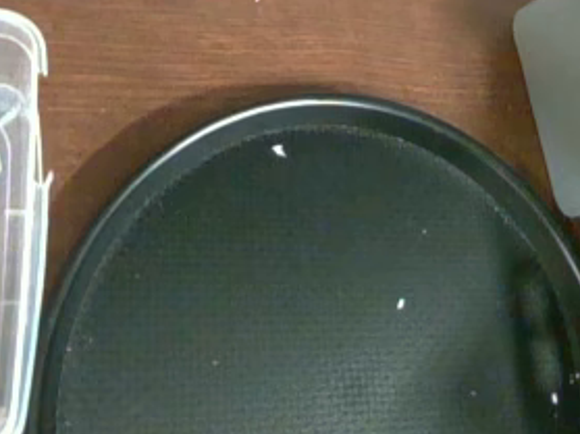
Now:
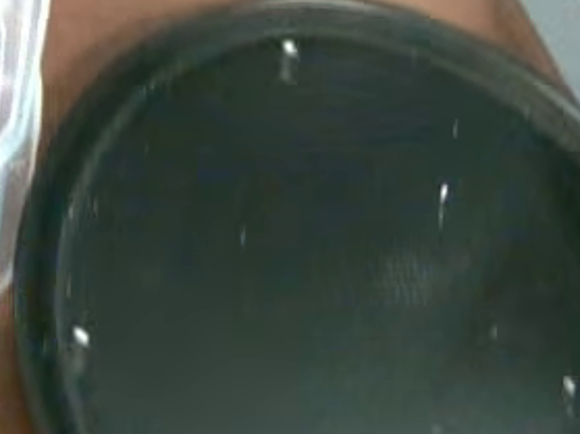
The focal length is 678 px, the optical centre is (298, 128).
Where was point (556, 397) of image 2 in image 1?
out of view
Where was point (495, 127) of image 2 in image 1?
[464, 225]
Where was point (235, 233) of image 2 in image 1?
[210, 358]
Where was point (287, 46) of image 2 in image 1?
[278, 150]
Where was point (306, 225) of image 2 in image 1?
[273, 345]
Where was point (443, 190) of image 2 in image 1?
[402, 301]
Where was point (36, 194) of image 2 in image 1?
[40, 345]
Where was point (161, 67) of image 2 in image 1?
[154, 191]
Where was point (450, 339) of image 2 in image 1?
out of view
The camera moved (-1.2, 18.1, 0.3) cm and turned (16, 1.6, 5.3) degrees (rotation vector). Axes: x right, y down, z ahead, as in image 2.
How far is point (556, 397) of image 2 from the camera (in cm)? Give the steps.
Match in image 1: out of view, so can't triangulate
Depth ≈ 32.1 cm
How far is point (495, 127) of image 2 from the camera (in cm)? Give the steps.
Match in image 1: (464, 225)
Lens distortion: small
Without the rotation = (464, 225) rotated by (-16, -1.6, -5.3) degrees = (475, 413)
Disparity in y = 413 - 127 = 286 px
Pixels from centre = 413 - 128 = 285 px
Depth = (focal length × move down - pixels from centre × move ahead) / disparity = (678 × 18.1 - 285 × 0.3) / 286 = (12271.8 - 85.5) / 286 = 12186.3 / 286 = 42.6 cm
